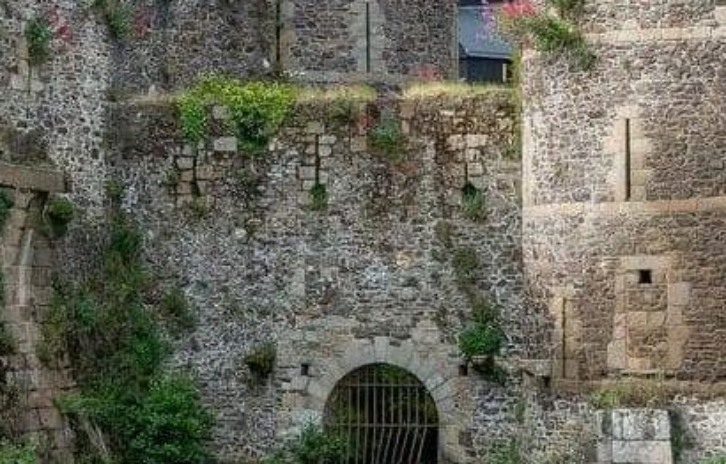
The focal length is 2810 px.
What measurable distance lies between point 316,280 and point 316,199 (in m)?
0.95

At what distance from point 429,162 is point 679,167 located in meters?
4.25

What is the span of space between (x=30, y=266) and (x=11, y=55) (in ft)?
8.01

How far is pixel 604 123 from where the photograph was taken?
2931cm

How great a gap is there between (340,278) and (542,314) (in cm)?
309

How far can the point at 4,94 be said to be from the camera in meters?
32.1

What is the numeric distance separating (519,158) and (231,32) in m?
5.95

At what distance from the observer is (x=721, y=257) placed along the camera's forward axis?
28670 millimetres

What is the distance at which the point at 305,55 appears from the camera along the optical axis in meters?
37.2

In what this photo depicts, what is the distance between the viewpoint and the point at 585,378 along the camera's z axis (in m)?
29.5

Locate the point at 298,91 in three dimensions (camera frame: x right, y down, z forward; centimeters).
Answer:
(-76, -166, 3297)

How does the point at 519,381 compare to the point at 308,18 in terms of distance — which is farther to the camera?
the point at 308,18

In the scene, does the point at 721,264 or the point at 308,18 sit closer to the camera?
the point at 721,264

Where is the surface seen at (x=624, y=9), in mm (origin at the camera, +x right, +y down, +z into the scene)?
(2711, -2307, 29149)

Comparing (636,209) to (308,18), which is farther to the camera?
(308,18)

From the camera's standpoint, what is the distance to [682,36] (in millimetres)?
28886

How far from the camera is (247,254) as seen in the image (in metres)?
32.9

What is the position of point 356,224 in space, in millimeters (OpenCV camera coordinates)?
(-72, -92, 32510)

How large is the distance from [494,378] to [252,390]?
299 centimetres

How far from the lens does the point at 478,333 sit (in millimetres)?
31655

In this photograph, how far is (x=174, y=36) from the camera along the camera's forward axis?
35.1 metres
